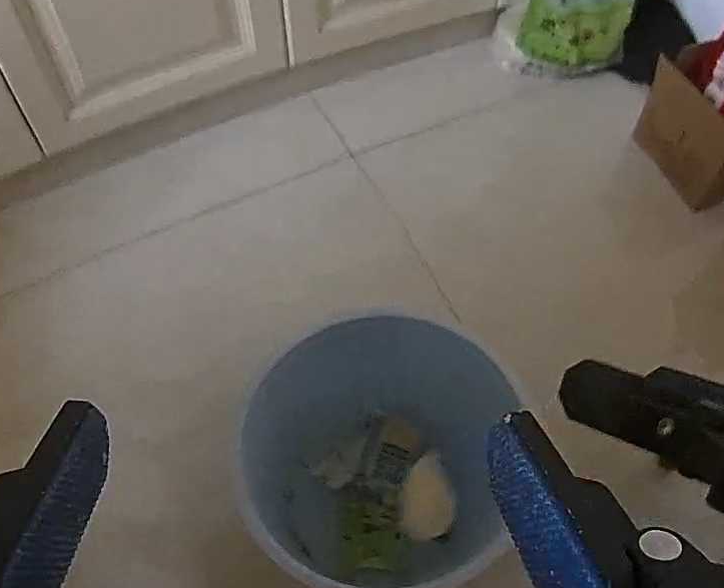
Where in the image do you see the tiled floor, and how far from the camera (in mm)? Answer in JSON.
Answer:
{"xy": [190, 254], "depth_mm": 864}

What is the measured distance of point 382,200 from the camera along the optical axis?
2.967 ft

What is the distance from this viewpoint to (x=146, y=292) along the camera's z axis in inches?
32.93

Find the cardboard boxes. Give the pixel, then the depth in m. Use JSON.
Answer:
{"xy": [708, 140], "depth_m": 0.813}

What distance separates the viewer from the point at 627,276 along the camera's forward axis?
83.7cm

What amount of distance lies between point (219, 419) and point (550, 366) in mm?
423

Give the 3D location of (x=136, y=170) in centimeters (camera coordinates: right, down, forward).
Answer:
(-35.8, -19.4, 93.9)

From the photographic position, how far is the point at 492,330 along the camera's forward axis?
80.5cm

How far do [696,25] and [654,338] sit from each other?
64.1 cm

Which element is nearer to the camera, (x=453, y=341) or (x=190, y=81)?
(x=453, y=341)

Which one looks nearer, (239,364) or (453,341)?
(453,341)

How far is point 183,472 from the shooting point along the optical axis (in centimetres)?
71.5

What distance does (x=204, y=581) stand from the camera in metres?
0.652

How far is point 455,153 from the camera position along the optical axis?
0.943 m

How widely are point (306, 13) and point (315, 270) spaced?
14.58 inches

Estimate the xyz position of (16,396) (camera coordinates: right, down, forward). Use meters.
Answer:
(-0.470, 0.149, 0.760)

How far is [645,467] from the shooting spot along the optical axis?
692 mm

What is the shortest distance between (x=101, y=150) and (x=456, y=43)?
638mm

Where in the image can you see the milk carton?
(385, 461)
